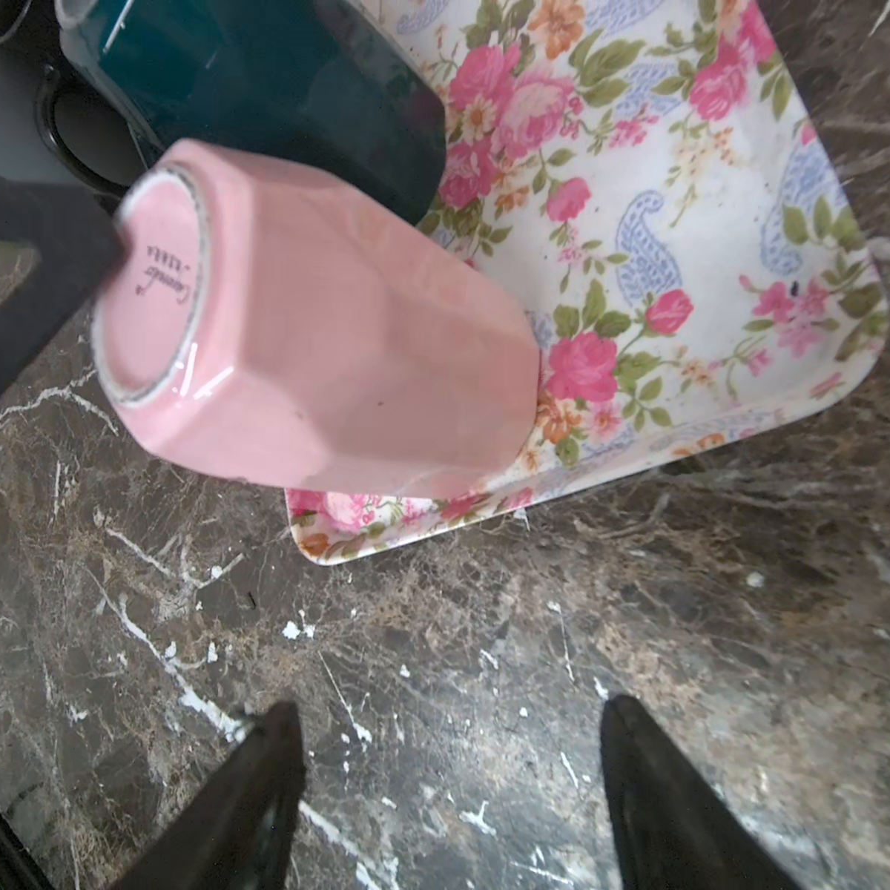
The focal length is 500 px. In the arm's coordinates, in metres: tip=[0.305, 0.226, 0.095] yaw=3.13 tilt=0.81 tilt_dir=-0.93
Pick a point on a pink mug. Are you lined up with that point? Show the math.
Pink mug: pixel (309, 354)
Where the gripper would land, going straight down: (586, 637)
Gap right in the image ~ -0.026 m
Gap up in the image ~ 0.069 m
Image right, in the arm's axes = (cos(yaw), sin(yaw)) = (cos(3.13), sin(3.13)) = (-1.000, 0.012)
Image up, in the arm's axes = (-sin(yaw), cos(yaw)) = (-0.012, -1.000)
Move = gap right * image right + gap up * image up = -0.026 * (-1.000, 0.012) + 0.069 * (-0.012, -1.000) = (0.025, -0.069) m
New position = tip + move = (0.305, 0.226) + (0.025, -0.069) = (0.330, 0.157) m
Length of the move = sqrt(0.025**2 + (-0.069)**2) = 0.073 m
Lined up (within 0.02 m)? 0.073 >= 0.02, so no
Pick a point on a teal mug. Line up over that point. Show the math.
Teal mug: pixel (279, 78)
Where the gripper would land, going straight down: (586, 637)
Gap right in the image ~ -0.061 m
Gap up in the image ~ 0.160 m
Image right, in the arm's axes = (cos(yaw), sin(yaw)) = (cos(3.13), sin(3.13)) = (-1.000, 0.012)
Image up, in the arm's axes = (-sin(yaw), cos(yaw)) = (-0.012, -1.000)
Move = gap right * image right + gap up * image up = -0.061 * (-1.000, 0.012) + 0.160 * (-0.012, -1.000) = (0.059, -0.161) m
New position = tip + move = (0.305, 0.226) + (0.059, -0.161) = (0.364, 0.065) m
Length of the move = sqrt(0.059**2 + (-0.161)**2) = 0.171 m
Lined up to begin with (within 0.02 m)? 0.171 >= 0.02, so no
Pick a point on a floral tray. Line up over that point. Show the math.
Floral tray: pixel (641, 190)
Where the gripper would land, going straight down: (586, 637)
Gap right in the image ~ 0.026 m
Gap up in the image ~ 0.136 m
Image right, in the arm's axes = (cos(yaw), sin(yaw)) = (cos(3.13), sin(3.13)) = (-1.000, 0.012)
Image up, in the arm's axes = (-sin(yaw), cos(yaw)) = (-0.012, -1.000)
Move = gap right * image right + gap up * image up = 0.026 * (-1.000, 0.012) + 0.136 * (-0.012, -1.000) = (-0.028, -0.136) m
New position = tip + move = (0.305, 0.226) + (-0.028, -0.136) = (0.277, 0.090) m
Length of the move = sqrt((-0.028)**2 + (-0.136)**2) = 0.139 m
Lined up to begin with (within 0.02 m)? 0.139 >= 0.02, so no
